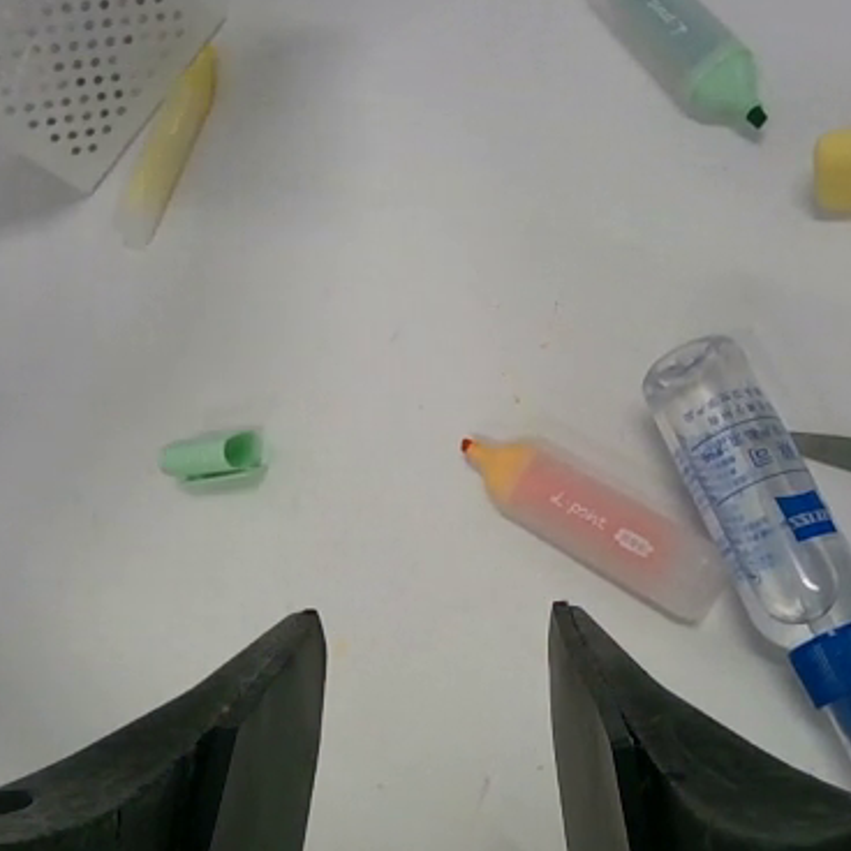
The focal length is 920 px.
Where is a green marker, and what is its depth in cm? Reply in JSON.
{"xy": [664, 28], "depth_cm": 31.1}
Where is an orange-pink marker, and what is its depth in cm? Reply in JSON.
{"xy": [664, 563], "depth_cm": 27.1}
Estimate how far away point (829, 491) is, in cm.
26.3
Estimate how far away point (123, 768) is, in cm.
8.4
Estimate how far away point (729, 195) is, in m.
0.298
